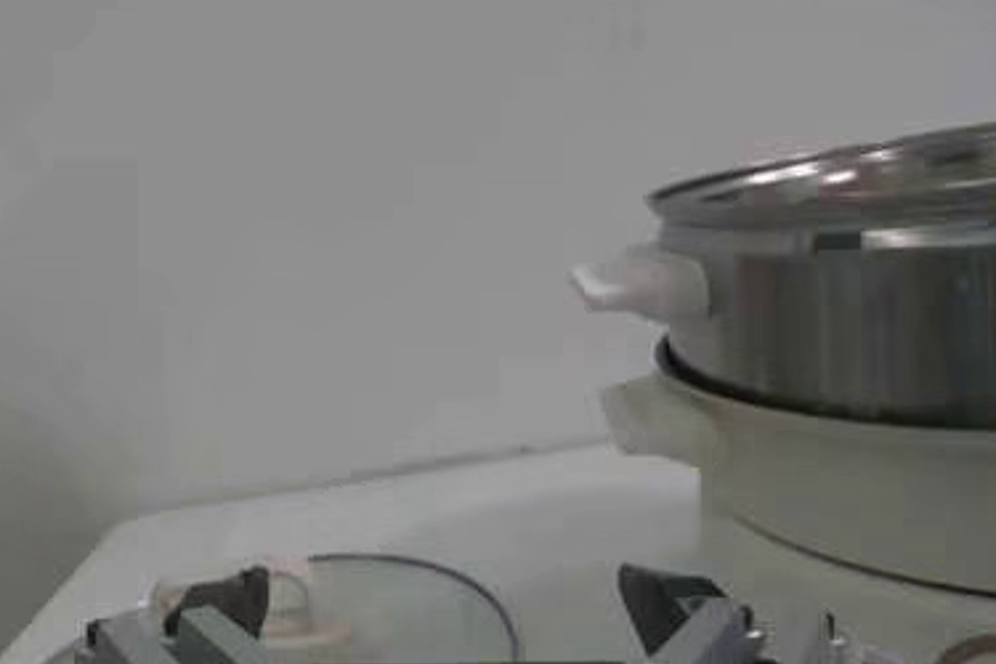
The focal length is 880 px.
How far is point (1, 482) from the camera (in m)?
0.775
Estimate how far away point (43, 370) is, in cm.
74.6
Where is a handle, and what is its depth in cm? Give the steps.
Position in the image: (649, 282)
Edges: (575, 284), (707, 284)
Apparent size = 707 − 575 = 132 px
Physical size ≈ 5.4 cm
Distance from the camera = focal length × physical size / apparent size = 880 × 5.4 / 132 = 36.0 cm
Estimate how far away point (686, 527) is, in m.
0.569
